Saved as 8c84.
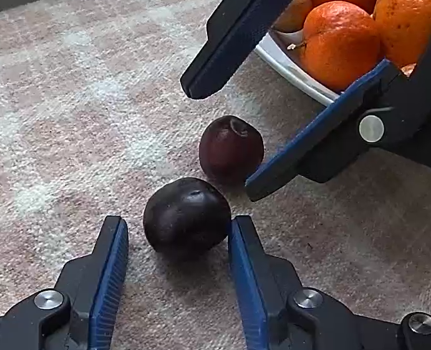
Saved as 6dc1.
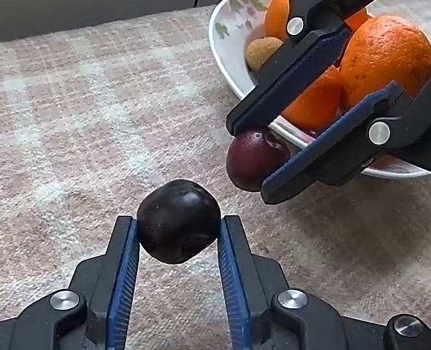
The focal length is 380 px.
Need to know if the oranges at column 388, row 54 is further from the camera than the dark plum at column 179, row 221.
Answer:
Yes.
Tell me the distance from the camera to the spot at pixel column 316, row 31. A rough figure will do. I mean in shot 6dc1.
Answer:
It's roughly 13 centimeters from the lens.
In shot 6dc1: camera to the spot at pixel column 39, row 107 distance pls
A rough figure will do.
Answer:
Around 19 centimeters.
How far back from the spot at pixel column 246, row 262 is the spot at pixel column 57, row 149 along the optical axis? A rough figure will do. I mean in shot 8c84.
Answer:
Something like 4 centimeters.
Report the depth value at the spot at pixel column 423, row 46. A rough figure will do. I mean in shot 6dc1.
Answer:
Roughly 18 centimeters.
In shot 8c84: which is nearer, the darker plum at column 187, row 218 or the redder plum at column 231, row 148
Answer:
The darker plum, it seems.
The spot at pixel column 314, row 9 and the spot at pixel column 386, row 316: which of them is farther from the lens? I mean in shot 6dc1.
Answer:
The spot at pixel column 386, row 316 is the farther one.
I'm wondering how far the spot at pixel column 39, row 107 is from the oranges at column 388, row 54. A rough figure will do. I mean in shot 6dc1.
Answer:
Estimated: 19 centimeters.
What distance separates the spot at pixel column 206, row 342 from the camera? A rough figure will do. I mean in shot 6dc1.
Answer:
I'd say 14 centimeters.
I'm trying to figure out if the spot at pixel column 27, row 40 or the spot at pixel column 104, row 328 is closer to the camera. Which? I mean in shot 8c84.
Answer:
That's the spot at pixel column 104, row 328.
